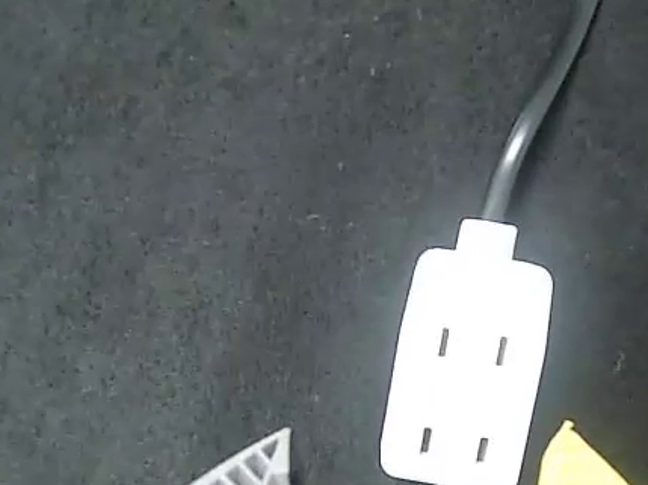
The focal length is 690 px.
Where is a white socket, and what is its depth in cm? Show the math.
Position in the image: (470, 361)
Edges: (397, 341), (543, 367)
Span in the image = √((543 − 397)² + (367 − 341)²) = 148 px
Real span ≈ 3.0 cm
Distance from the camera = focal length × real span ÷ span in the image = 690 × 3.0 ÷ 148 = 14.0 cm
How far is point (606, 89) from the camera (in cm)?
15.1
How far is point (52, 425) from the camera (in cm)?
16.3
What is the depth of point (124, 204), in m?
0.16
